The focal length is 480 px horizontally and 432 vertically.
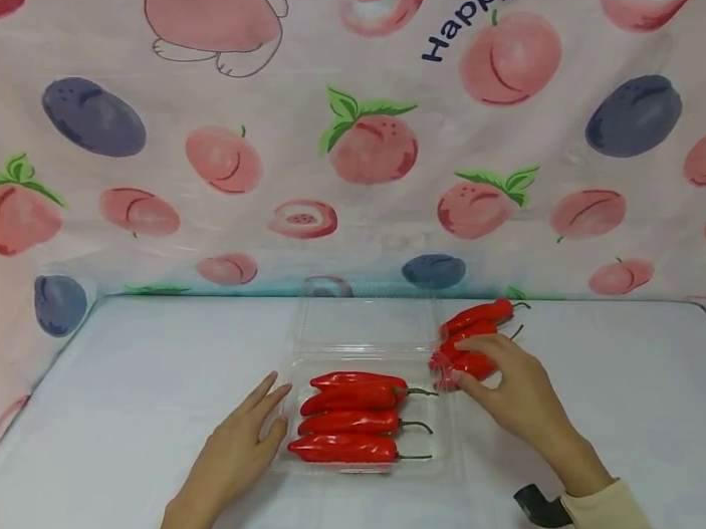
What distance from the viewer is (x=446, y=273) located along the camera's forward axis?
0.770m

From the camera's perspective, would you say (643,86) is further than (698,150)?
No

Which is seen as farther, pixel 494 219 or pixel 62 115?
pixel 494 219

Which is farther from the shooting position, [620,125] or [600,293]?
[600,293]

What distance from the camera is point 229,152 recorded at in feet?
1.880

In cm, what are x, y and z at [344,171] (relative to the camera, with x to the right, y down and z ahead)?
(-1.0, -12.7, 59.3)

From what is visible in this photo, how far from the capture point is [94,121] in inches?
21.68

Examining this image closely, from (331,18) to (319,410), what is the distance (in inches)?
19.57

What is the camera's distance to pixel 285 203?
0.635 metres

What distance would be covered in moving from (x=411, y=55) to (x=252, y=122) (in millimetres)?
192

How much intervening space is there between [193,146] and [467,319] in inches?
18.32

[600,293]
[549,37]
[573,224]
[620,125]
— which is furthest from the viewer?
[600,293]

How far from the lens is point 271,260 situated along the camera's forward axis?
2.488ft

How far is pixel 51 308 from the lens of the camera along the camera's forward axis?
730 millimetres

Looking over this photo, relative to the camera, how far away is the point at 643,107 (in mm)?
507

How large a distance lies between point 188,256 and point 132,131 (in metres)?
0.233

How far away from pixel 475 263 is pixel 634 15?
40.7 centimetres

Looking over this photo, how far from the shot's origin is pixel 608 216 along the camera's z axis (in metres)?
0.628

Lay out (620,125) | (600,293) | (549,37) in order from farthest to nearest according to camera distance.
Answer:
(600,293) > (620,125) > (549,37)

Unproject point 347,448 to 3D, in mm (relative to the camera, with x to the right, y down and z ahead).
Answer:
(-6, 241, 579)

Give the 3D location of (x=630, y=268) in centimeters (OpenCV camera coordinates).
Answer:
(42.0, 0.7, 70.4)

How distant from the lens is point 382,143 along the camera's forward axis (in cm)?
56.0

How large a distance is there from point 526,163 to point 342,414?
1.347ft
